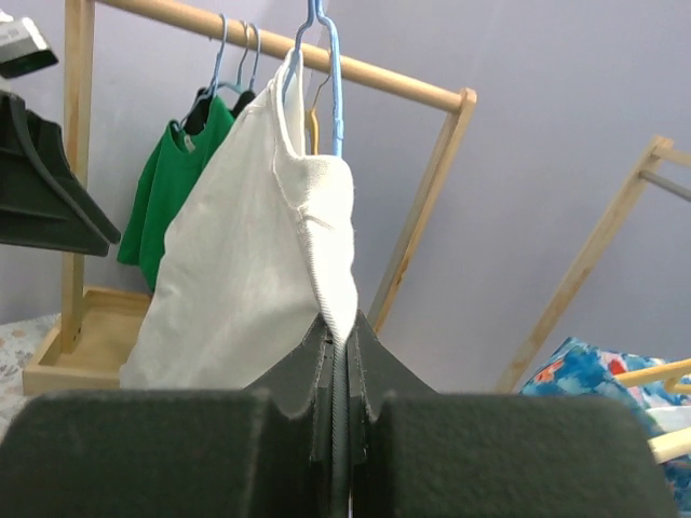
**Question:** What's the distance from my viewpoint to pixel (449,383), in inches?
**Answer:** 33.7 in

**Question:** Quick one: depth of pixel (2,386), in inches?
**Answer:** 24.9 in

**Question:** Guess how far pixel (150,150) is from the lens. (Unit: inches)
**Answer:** 32.0 in

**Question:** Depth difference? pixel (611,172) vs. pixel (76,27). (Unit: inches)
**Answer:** 5.2 in

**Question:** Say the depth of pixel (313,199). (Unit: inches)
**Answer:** 5.4 in

